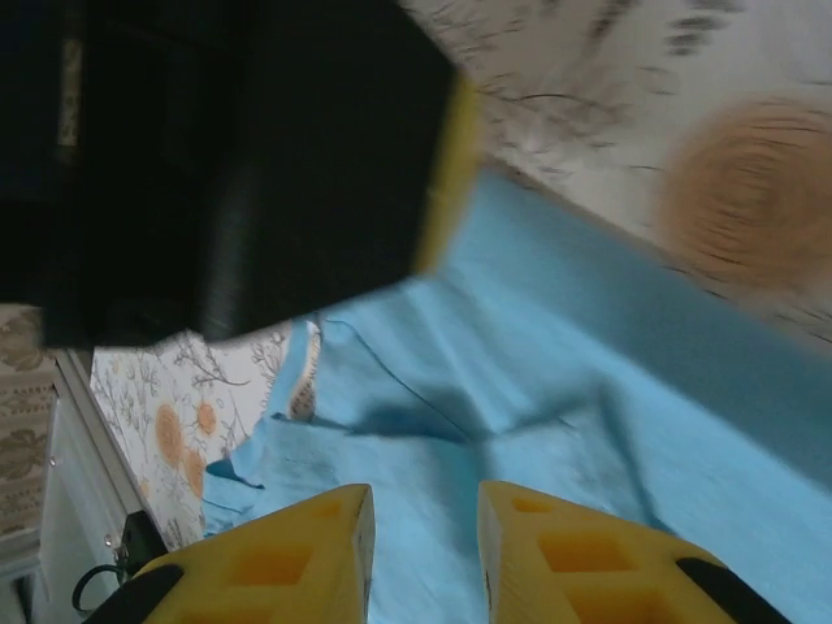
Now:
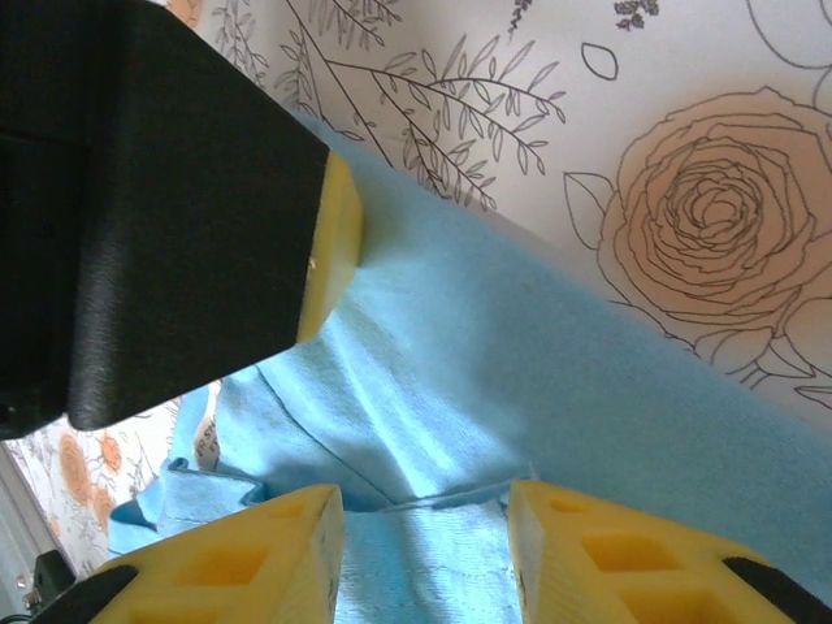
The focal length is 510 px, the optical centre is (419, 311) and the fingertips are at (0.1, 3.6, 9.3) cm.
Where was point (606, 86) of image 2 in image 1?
[664, 99]
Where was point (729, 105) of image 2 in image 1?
[760, 113]
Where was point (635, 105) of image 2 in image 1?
[685, 114]
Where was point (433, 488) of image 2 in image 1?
[504, 419]
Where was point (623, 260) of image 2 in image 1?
[670, 234]
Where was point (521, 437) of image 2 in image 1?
[583, 376]
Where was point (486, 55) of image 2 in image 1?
[567, 77]
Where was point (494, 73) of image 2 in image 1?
[573, 91]
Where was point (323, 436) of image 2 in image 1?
[412, 383]
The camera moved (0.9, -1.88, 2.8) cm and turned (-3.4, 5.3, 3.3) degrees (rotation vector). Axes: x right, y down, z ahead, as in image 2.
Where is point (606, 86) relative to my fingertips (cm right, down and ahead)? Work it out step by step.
In image 1: (664, 99)
Lens distortion: small
Corrected for the turn = (664, 99) rotated by (3.4, -5.3, -3.3) degrees = (601, 59)
Shift in y = 59 − 86 = -27 px
Pixels from centre = 59 − 311 = -252 px
Depth = (focal length × move down − pixels from centre × move ahead) ÷ shift = (510 × (-1.88) − (-252) × 2.8) ÷ (-27) = (-958.8 − (-705.6)) ÷ (-27) = -253.2 ÷ (-27) = 9.4 cm
Right of the camera = (x − centre x) × depth ÷ focal length = (606 − 419) × 9.4 ÷ 510 = 3.4 cm
Down from the camera = (y − centre y) × depth ÷ focal length = (86 − 311) × 9.4 ÷ 510 = -4.1 cm
From the fingertips = (right, down, depth) − fingertips = (3.4, -4.1, 9.4) − (0.1, 3.6, 9.3) = (3.3, -7.7, 0.1) cm
If I closed now, would that point be between the fingertips? no
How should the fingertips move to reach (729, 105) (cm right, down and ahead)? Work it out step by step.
In image 1: (760, 113)
Lens distortion: small
Corrected for the turn = (760, 113) rotated by (3.4, -5.3, -3.3) degrees = (691, 72)
Shift in x = 691 − 729 = -38 px
Pixels from centre = 691 − 419 = 272 px
Depth = (focal length × move right − pixels from centre × move ahead) ÷ shift = (510 × 0.9 − 272 × 2.8) ÷ (-38) = (459 − 761.6) ÷ (-38) = -302.6 ÷ (-38) = 8.0 cm
Right of the camera = (x − centre x) × depth ÷ focal length = (729 − 419) × 8.0 ÷ 510 = 4.9 cm
Down from the camera = (y − centre y) × depth ÷ focal length = (105 − 311) × 8.0 ÷ 510 = -3.2 cm
From the fingertips = (right, down, depth) − fingertips = (4.9, -3.2, 8.0) − (0.1, 3.6, 9.3) = (4.8, -6.8, -1.3) cm
If I closed now, would that point be between the fingertips? no
